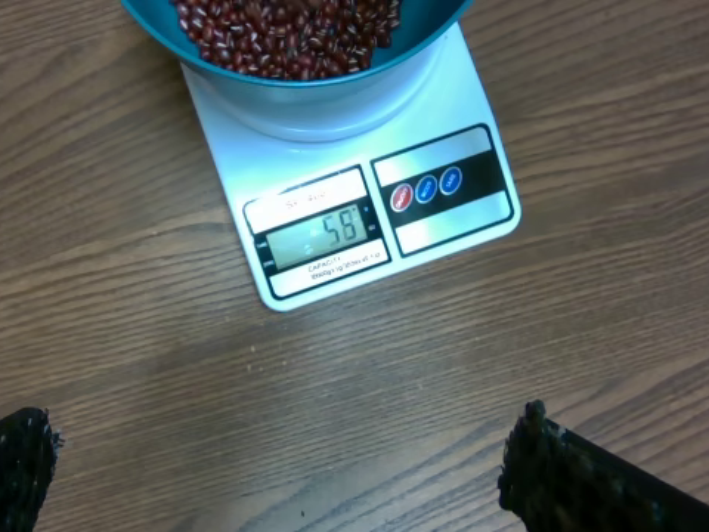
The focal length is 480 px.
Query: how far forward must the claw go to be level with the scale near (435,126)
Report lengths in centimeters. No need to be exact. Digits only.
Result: 20
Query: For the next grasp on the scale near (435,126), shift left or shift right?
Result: right
